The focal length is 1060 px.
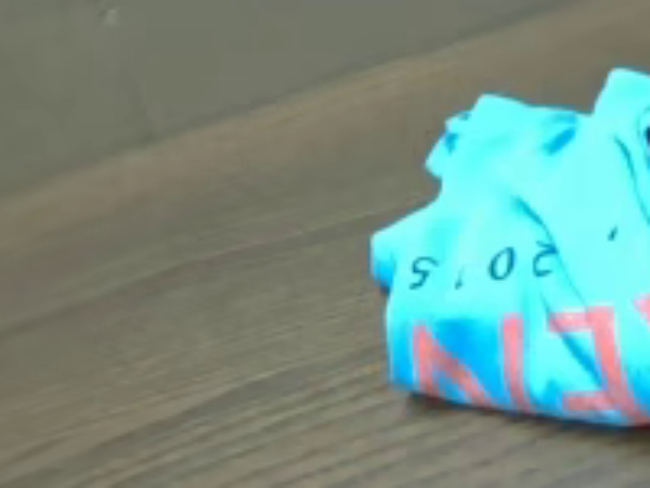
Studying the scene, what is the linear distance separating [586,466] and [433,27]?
1.156ft

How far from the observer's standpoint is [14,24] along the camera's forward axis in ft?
1.999

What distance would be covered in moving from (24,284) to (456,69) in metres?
0.264

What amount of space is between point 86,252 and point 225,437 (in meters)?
0.194

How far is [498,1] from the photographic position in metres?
0.620

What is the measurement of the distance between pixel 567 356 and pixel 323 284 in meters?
0.147

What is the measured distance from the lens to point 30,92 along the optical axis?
63.1 cm

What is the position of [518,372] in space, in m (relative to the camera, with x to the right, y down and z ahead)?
(0.062, 0.040, 0.349)

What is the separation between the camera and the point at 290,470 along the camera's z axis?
376mm

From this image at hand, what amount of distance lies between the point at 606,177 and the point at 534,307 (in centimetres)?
5.3

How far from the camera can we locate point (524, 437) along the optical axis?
35.2cm

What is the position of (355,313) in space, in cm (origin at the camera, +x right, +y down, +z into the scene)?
(1.2, 2.7, 43.6)

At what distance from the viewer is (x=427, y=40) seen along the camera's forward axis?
0.629m

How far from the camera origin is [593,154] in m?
0.380

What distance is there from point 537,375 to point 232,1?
0.346 metres

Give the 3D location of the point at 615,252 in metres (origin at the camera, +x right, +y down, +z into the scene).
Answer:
(0.091, 0.002, 0.335)

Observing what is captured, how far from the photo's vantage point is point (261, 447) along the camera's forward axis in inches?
15.35

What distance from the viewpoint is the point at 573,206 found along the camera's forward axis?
36.0 centimetres
